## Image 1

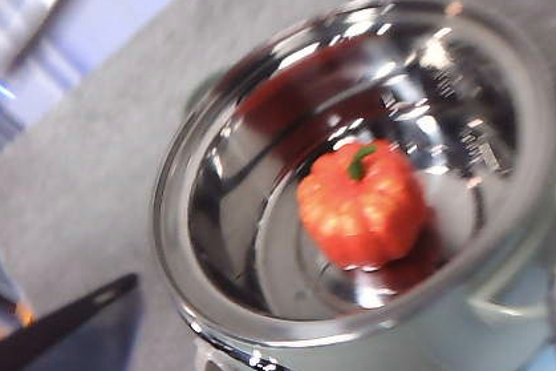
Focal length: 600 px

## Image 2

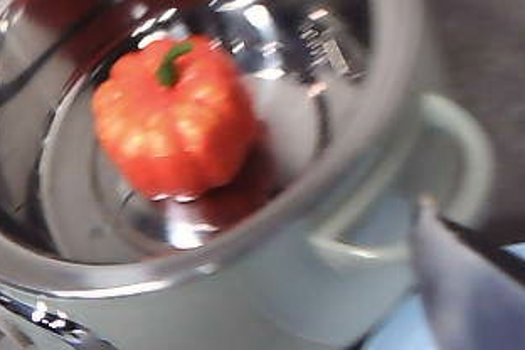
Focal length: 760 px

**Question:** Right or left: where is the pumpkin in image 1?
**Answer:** Right.

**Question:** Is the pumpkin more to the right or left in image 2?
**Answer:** Left.

